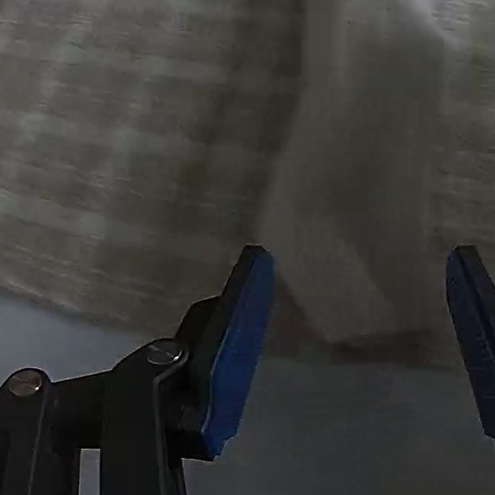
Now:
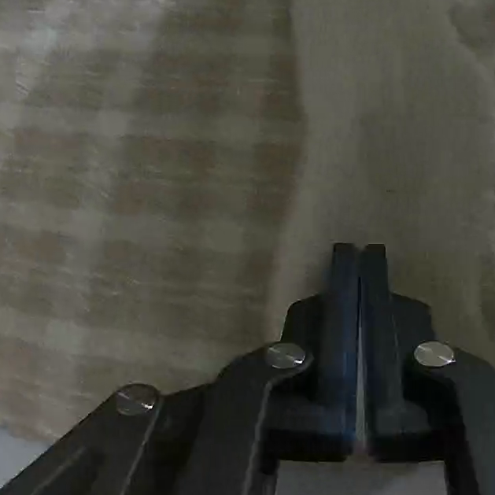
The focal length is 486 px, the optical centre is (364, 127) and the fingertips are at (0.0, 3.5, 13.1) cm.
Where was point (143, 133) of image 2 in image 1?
[174, 75]
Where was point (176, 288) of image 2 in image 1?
[185, 200]
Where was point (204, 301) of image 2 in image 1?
[208, 210]
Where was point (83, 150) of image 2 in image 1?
[123, 86]
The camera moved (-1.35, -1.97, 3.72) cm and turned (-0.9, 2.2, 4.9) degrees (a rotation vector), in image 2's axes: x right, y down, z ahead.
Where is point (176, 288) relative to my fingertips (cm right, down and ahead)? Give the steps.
Same point in image 1: (185, 200)
Lens distortion: too large to triangulate
Depth by eye ~ 12.9 cm
Right of the camera ~ -5.5 cm
Down from the camera ~ 4.7 cm
From the fingertips = (right, down, depth) - fingertips = (-5.5, 4.7, 12.9) - (0.0, 3.5, 13.1) = (-5.5, 1.2, -0.2) cm
If I closed now, would that point be between the fingertips? no
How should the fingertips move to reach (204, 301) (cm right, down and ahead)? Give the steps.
Same point in image 1: (208, 210)
Lens distortion: too large to triangulate
Depth by eye ~ 12.8 cm
Right of the camera ~ -4.6 cm
Down from the camera ~ 5.0 cm
From the fingertips = (right, down, depth) - fingertips = (-4.6, 5.0, 12.8) - (0.0, 3.5, 13.1) = (-4.6, 1.5, -0.3) cm
If I closed now, would that point be between the fingertips? maybe
